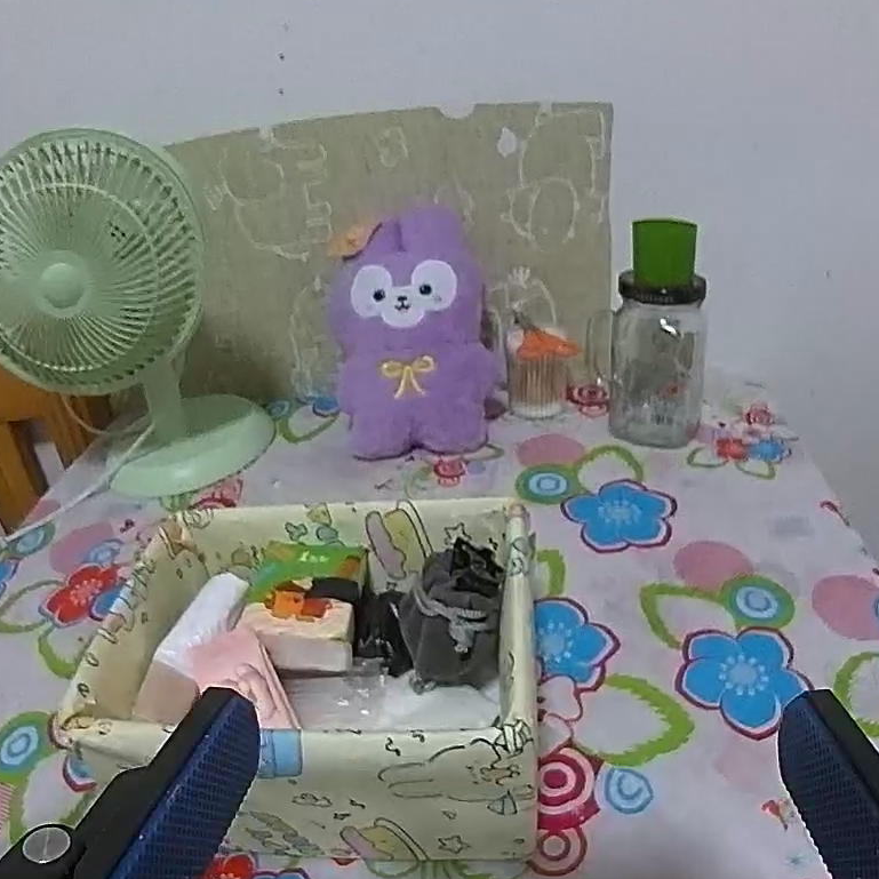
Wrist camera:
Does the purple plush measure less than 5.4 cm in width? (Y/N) N
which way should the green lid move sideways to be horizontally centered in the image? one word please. left
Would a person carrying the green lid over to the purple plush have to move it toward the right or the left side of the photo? left
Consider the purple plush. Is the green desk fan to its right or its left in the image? left
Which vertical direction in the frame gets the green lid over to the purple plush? down
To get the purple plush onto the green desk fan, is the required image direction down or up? up
